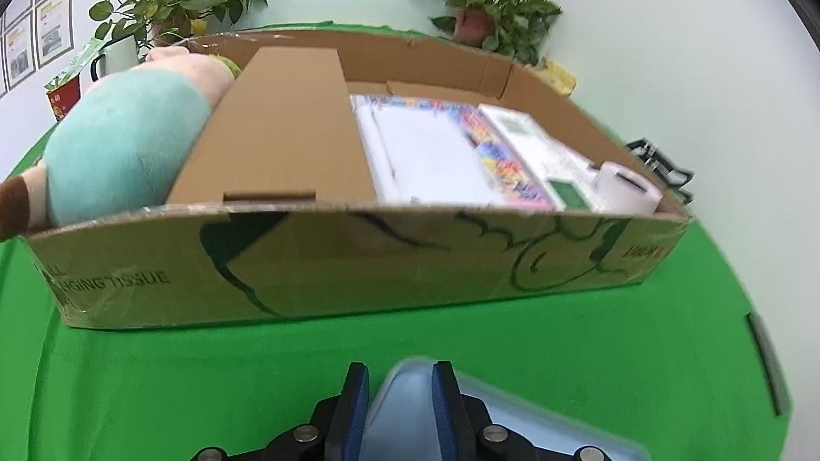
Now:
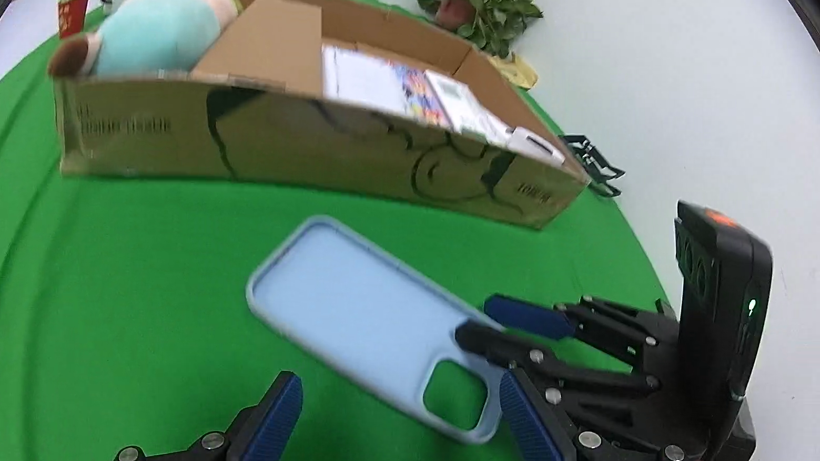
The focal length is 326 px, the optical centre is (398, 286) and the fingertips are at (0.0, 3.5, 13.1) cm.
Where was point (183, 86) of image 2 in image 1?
[163, 226]
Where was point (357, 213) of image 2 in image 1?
[445, 336]
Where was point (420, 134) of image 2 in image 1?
[523, 227]
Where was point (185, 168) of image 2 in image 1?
[207, 316]
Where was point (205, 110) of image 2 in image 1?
[205, 252]
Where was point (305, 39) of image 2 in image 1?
[331, 93]
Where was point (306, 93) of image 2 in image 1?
[351, 205]
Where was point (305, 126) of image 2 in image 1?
[359, 246]
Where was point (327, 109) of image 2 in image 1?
[389, 221]
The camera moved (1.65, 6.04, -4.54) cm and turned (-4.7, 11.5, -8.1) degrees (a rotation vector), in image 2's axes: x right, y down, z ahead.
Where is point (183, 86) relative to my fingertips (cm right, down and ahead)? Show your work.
Same point in image 1: (163, 226)
Lens distortion: too large to triangulate
Estimated depth ≈ 11.1 cm
Right of the camera ≈ -10.5 cm
Down from the camera ≈ -9.8 cm
From the fingertips = (right, down, depth) - fingertips = (-10.5, -9.8, 11.1) - (0.0, 3.5, 13.1) = (-10.5, -13.3, -2.0) cm
Between the fingers? no
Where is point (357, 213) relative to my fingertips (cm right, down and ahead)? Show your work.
Same point in image 1: (445, 336)
Lens distortion: small
Without the rotation = (445, 336) rotated by (4.7, -11.5, 8.1) degrees = (374, 310)
Parallax in y = 310 - 213 = 97 px
Pixels from centre = 310 - 286 = 24 px
Depth = (focal length * move down - pixels from centre * move ahead) / parallax = (326 * 6.04 - 24 * (-4.54)) / 97 = (1969.04 - (-108.96)) / 97 = 2078 / 97 = 21.4 cm
Right of the camera = (x - centre x) * depth / focal length = (357 - 398) * 21.4 / 326 = -2.7 cm
Down from the camera = (y - centre y) * depth / focal length = (213 - 286) * 21.4 / 326 = -4.8 cm
From the fingertips = (right, down, depth) - fingertips = (-2.7, -4.8, 21.4) - (0.0, 3.5, 13.1) = (-2.7, -8.3, 8.3) cm
Between the fingers? no
